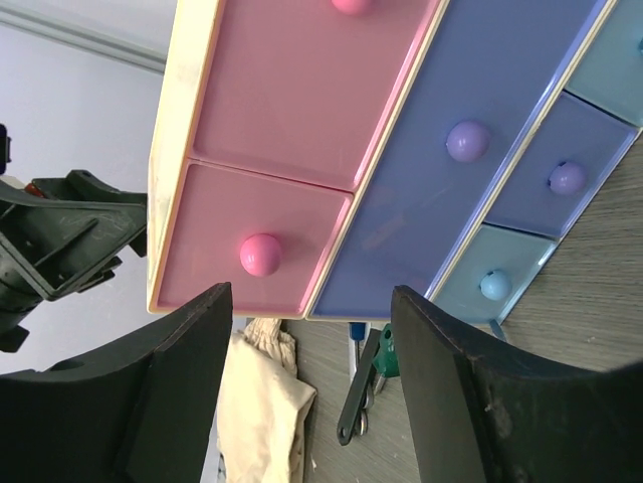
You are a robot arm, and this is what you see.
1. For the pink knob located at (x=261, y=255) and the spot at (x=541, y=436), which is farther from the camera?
The pink knob located at (x=261, y=255) is further.
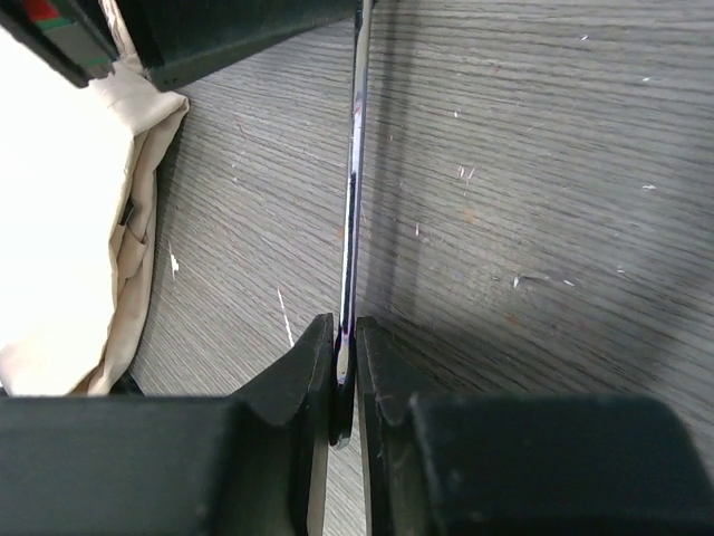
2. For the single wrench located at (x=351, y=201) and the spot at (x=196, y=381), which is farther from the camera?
The spot at (x=196, y=381) is further.
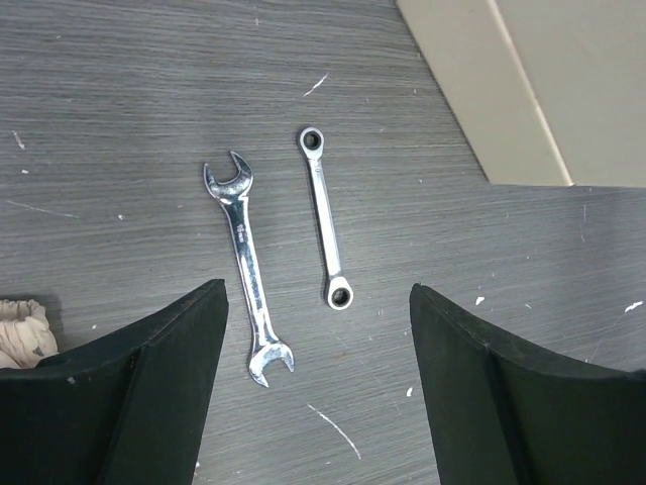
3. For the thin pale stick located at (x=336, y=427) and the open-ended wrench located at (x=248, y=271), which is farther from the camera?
The thin pale stick is further.
